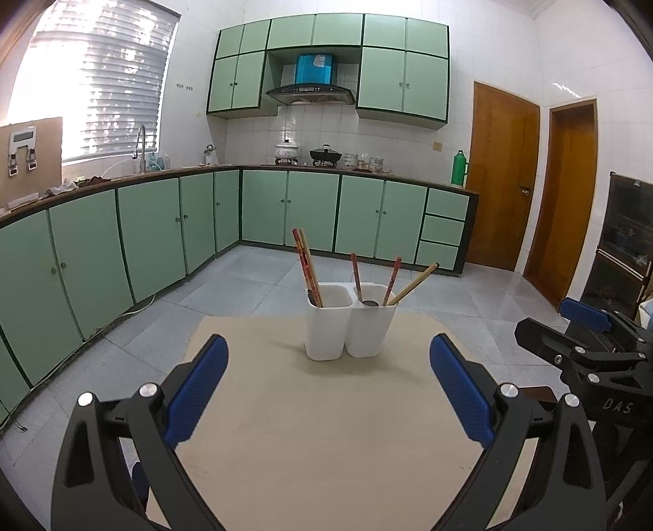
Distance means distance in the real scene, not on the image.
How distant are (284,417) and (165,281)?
150.1cm

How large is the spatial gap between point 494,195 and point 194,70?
3.32 metres

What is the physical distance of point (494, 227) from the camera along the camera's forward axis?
239.4cm

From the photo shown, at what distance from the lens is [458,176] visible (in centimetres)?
198.4

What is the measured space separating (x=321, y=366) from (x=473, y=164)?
2655mm

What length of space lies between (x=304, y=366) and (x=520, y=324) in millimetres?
365

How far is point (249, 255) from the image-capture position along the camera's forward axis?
221.5 cm

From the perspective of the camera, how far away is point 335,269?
2.08 m

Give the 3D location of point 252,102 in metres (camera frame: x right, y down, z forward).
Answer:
(-0.706, -1.539, 2.021)

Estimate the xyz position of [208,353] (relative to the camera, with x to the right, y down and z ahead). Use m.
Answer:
(-0.052, 0.038, 0.100)

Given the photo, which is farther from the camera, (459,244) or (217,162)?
(217,162)

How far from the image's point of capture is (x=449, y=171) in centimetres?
230.8

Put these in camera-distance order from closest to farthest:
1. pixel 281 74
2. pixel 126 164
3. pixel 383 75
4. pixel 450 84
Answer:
pixel 126 164
pixel 383 75
pixel 450 84
pixel 281 74

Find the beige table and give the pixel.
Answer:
(318, 434)

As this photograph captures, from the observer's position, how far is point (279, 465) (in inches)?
9.54

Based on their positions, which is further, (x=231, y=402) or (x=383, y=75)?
(x=383, y=75)

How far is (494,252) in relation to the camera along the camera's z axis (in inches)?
98.01

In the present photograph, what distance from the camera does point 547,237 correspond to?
2108 mm
